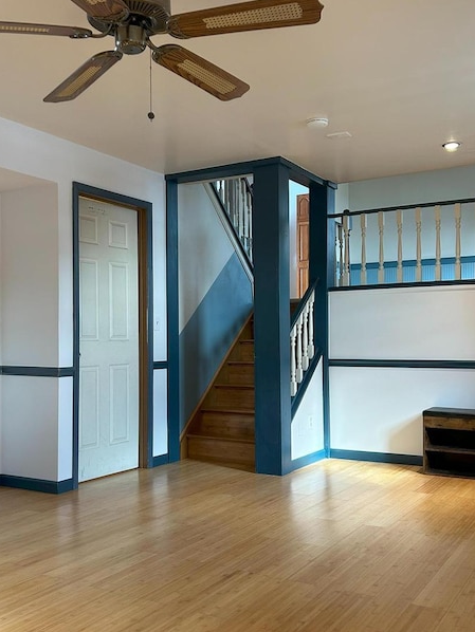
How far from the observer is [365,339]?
6493 mm

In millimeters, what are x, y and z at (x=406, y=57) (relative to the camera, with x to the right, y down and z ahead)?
(909, -1389, 3718)

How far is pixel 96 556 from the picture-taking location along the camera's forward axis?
363cm

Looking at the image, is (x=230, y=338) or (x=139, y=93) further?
(x=230, y=338)

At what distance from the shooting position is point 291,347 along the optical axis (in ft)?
19.7

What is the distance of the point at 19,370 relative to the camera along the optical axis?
535 centimetres

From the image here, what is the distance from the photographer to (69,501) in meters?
4.89

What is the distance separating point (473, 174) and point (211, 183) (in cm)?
336

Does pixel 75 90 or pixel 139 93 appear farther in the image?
pixel 139 93

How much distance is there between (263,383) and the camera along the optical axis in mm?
5772

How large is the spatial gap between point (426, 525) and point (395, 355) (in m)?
2.35

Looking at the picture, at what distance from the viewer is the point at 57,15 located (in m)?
3.17

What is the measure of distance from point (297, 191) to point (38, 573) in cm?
644

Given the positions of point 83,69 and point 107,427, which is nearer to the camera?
point 83,69

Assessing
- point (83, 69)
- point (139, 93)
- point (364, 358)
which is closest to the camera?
point (83, 69)

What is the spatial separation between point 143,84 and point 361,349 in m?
3.47

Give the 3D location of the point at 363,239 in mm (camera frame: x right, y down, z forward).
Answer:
(1194, -726, 6516)

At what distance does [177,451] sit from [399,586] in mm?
3489

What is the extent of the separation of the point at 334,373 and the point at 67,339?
2.68m

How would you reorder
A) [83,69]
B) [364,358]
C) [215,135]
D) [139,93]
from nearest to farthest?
[83,69]
[139,93]
[215,135]
[364,358]

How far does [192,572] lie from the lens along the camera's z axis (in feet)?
11.1

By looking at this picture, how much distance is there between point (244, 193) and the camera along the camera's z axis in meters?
8.05

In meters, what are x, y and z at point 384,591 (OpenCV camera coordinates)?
(0.68, 1.27, 3.13)
